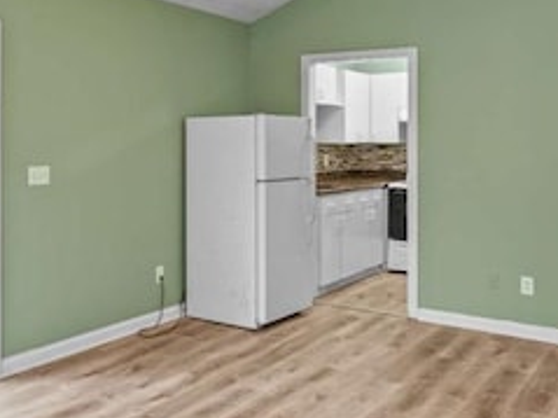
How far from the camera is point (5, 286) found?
388cm

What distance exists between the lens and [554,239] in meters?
4.99

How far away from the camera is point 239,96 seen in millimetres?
6063

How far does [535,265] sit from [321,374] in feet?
6.04

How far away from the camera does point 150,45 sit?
493 centimetres

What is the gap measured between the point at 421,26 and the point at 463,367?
249cm

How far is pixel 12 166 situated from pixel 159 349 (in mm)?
1586

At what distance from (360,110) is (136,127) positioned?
10.6 ft

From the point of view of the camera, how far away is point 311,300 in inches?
224

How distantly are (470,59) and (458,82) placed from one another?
19 cm

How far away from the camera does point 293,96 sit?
5950 mm

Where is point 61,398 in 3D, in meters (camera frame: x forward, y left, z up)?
(3.65, 1.19, -1.02)

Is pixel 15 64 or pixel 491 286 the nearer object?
pixel 15 64

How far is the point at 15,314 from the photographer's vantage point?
13.0 ft

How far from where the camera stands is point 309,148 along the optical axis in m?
5.52

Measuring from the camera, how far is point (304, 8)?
575 centimetres

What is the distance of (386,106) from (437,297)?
2.85 m

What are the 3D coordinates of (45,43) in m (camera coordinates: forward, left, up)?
(4.04, 1.48, 1.05)

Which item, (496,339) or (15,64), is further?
(496,339)

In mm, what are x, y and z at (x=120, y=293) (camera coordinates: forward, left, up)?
(4804, 1155, -590)
